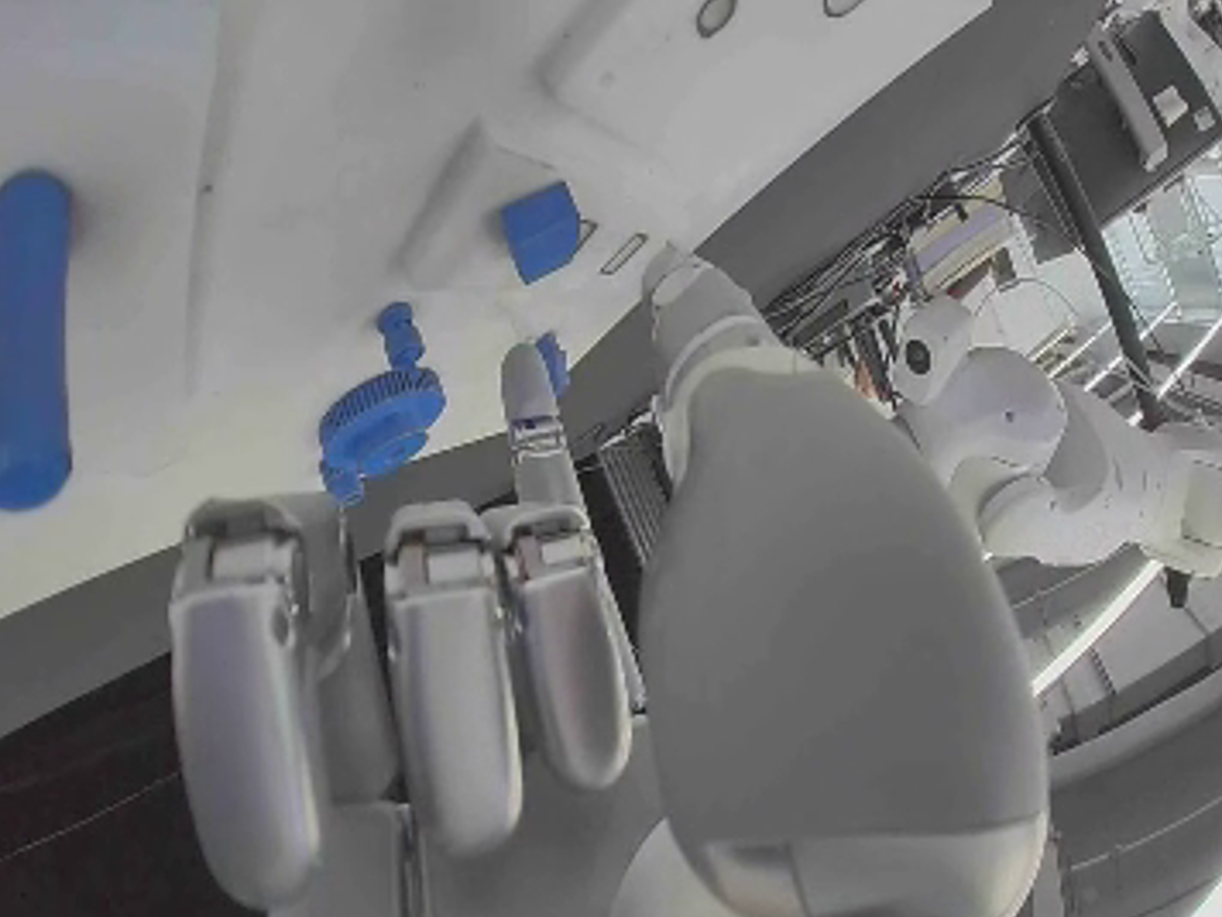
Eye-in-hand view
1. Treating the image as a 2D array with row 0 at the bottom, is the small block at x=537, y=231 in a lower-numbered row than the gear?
No.
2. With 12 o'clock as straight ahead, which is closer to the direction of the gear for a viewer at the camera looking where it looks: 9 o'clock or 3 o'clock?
9 o'clock.
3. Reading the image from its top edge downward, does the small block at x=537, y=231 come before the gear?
Yes.
